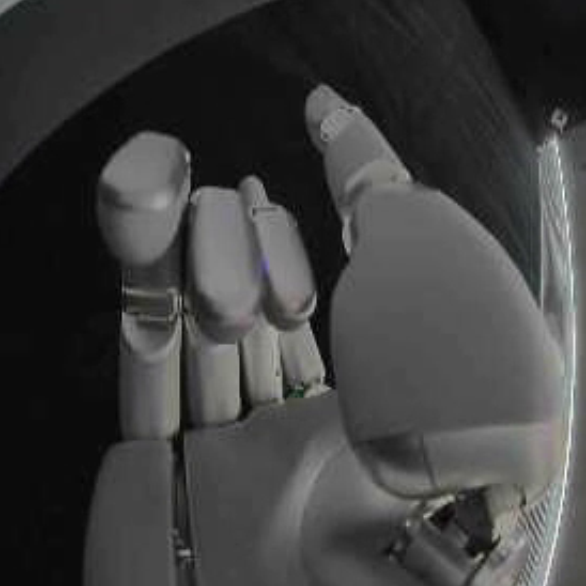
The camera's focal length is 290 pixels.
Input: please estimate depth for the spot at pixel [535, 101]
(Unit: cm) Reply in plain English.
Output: The spot at pixel [535, 101] has a depth from the camera of 182.2 centimeters.
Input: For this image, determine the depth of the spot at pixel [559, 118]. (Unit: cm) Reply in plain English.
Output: From the viewpoint of this photo, the spot at pixel [559, 118] is 179.4 centimeters away.
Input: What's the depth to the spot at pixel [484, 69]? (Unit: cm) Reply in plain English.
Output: In this image, the depth of the spot at pixel [484, 69] is roughly 149.1 centimeters.
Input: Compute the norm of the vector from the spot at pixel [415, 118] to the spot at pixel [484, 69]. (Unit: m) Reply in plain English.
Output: Measured in 3D, the distance from the spot at pixel [415, 118] to the spot at pixel [484, 69] is 1.177 meters.
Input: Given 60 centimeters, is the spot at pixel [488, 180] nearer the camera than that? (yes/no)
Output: No
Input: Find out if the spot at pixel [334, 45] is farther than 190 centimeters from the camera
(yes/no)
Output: No
